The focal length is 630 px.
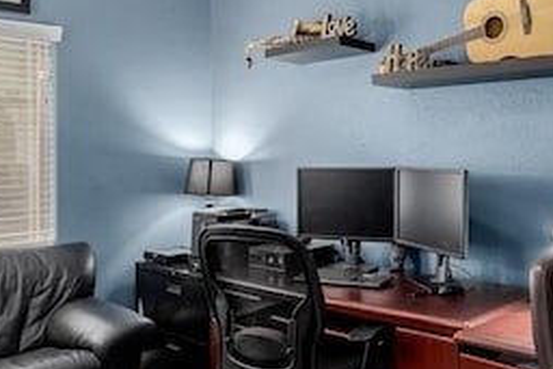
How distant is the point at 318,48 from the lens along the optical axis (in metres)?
3.35

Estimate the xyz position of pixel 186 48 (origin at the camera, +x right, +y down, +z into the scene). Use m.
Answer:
(-0.58, -0.95, 4.48)

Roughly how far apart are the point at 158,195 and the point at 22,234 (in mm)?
808

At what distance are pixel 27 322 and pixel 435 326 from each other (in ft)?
7.16

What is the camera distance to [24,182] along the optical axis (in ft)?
13.1

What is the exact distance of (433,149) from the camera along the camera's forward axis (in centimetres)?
306

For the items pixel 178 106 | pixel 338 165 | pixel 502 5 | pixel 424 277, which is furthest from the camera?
pixel 178 106

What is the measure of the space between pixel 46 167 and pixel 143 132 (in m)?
0.60

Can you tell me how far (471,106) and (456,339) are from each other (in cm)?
124

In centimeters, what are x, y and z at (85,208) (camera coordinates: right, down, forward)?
(-111, 13, 414)

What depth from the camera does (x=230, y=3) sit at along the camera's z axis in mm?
4384

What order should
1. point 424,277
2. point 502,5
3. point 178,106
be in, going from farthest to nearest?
point 178,106 → point 424,277 → point 502,5

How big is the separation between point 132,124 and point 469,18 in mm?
2409

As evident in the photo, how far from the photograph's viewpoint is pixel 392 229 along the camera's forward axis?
2.99 m

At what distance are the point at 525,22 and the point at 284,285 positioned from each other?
1.43 meters

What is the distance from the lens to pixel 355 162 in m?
3.51

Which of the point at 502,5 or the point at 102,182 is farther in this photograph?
the point at 102,182

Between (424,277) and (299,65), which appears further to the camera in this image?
(299,65)

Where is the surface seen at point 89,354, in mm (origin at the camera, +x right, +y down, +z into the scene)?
(-809, 762, 3172)

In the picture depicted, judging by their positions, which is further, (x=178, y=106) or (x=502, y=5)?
(x=178, y=106)

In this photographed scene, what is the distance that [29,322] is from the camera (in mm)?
3514

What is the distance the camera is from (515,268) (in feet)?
8.89

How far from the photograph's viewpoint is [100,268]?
4.21 m
